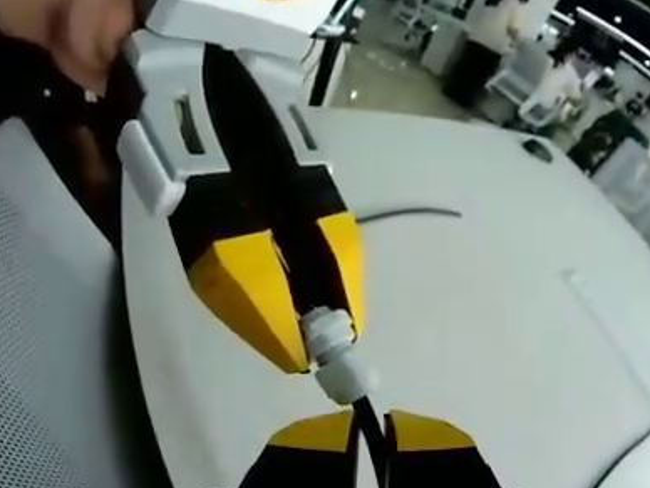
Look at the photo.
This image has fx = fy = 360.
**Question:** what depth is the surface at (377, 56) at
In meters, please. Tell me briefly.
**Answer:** About 3.56 m.

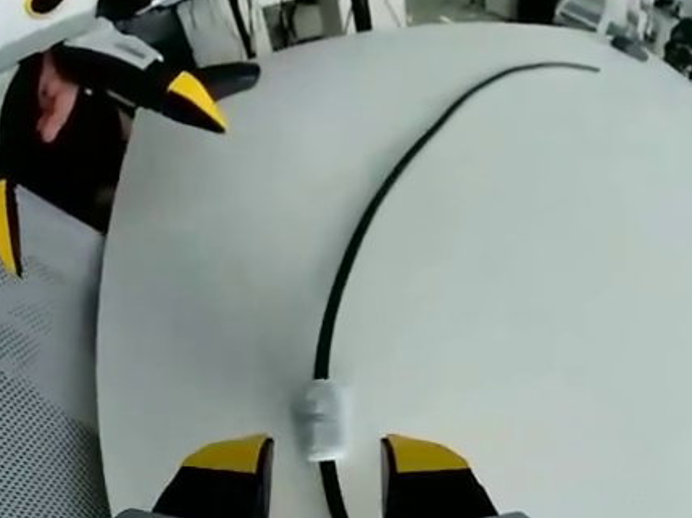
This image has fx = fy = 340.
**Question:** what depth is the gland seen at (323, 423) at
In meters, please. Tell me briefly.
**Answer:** About 0.12 m.

